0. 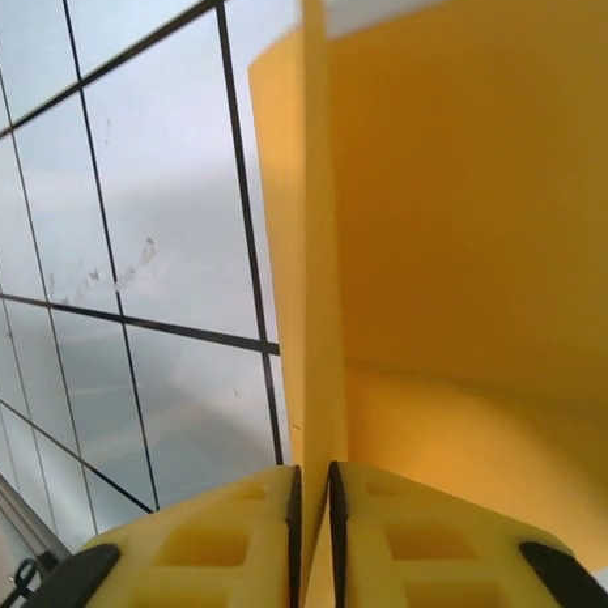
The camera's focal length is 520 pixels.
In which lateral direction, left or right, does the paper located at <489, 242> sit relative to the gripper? right
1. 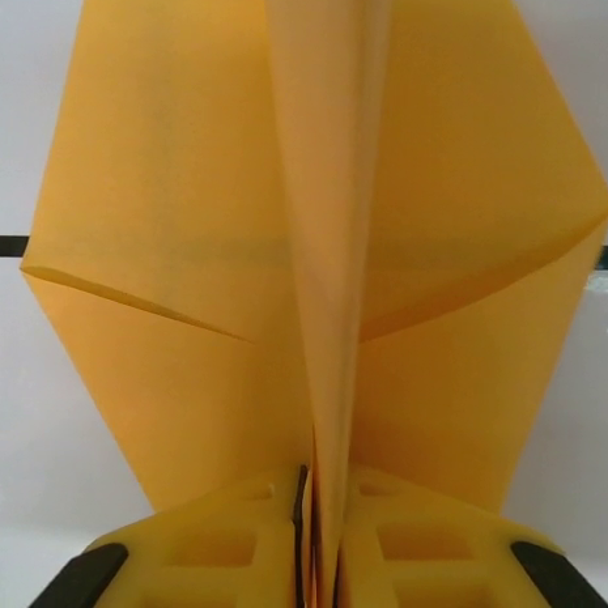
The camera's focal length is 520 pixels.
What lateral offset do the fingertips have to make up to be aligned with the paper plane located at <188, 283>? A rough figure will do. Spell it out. two centimetres to the left
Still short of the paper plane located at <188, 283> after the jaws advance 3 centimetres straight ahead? no
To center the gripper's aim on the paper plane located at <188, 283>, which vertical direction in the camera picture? up
